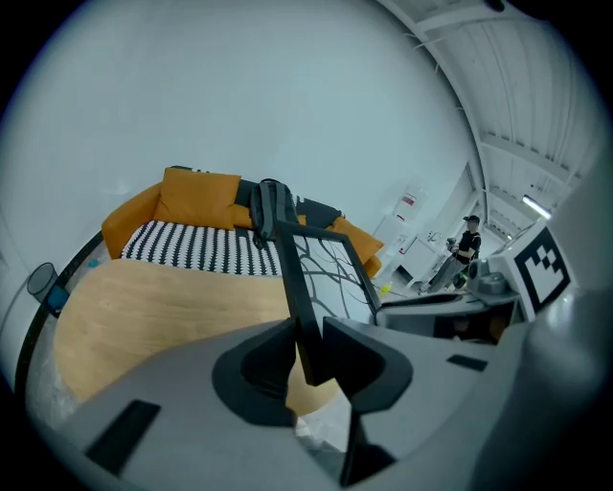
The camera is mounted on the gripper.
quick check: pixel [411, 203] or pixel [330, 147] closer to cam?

Pixel [330, 147].

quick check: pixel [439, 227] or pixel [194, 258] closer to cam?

Pixel [194, 258].

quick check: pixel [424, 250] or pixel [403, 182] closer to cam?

Pixel [403, 182].

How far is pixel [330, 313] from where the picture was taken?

0.12m.

